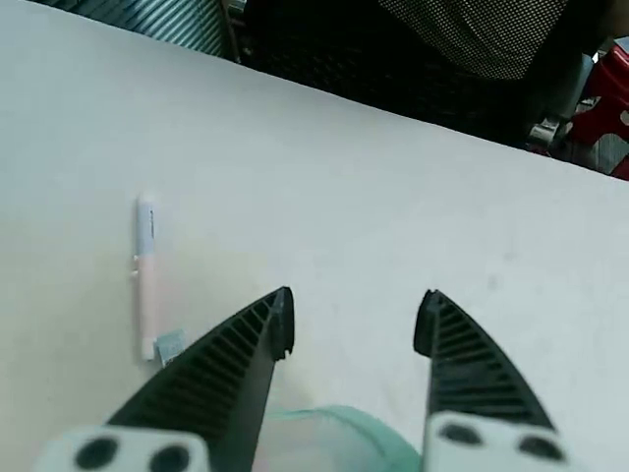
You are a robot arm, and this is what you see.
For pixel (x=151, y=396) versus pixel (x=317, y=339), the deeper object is pixel (x=317, y=339).
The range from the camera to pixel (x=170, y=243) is 32.9 cm.
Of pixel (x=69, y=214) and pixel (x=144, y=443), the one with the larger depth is pixel (x=69, y=214).
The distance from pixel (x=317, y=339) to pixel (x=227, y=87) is 24.9 cm.
